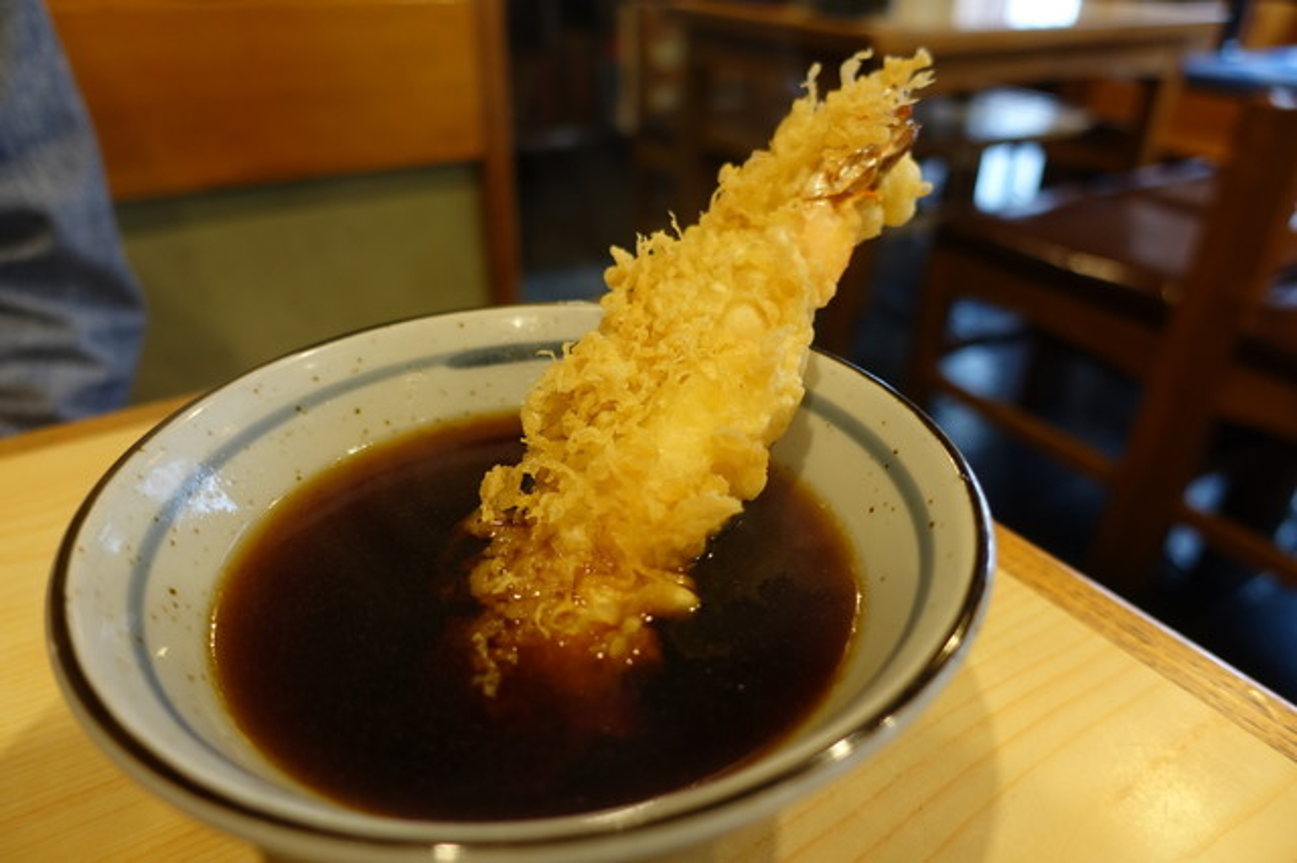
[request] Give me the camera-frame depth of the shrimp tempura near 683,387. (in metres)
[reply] 0.164 m
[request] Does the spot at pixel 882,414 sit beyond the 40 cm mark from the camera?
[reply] No
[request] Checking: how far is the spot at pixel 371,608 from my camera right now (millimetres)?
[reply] 162 mm
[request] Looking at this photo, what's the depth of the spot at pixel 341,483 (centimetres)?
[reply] 18.1 cm
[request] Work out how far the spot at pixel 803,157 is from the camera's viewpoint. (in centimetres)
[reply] 18.1 cm
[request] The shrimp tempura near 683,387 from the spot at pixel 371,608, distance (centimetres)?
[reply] 5.3 cm
